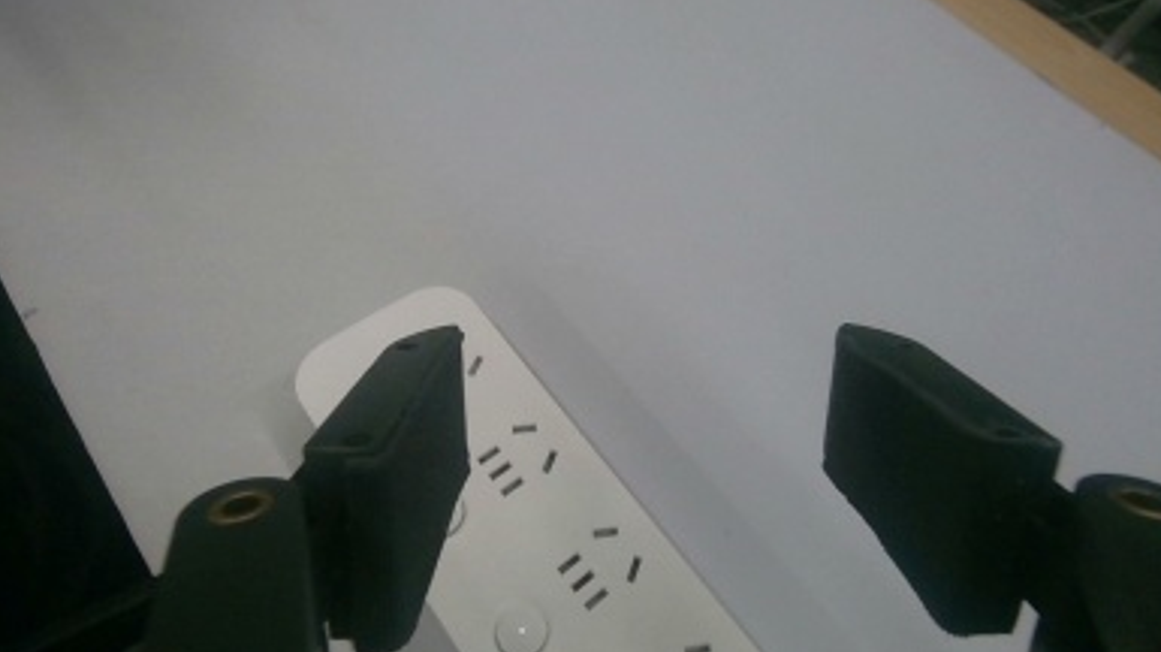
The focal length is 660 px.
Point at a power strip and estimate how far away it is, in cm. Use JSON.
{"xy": [577, 611], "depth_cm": 18.9}
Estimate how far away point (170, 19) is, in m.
0.335
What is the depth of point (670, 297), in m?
0.285
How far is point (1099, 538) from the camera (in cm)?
6.1
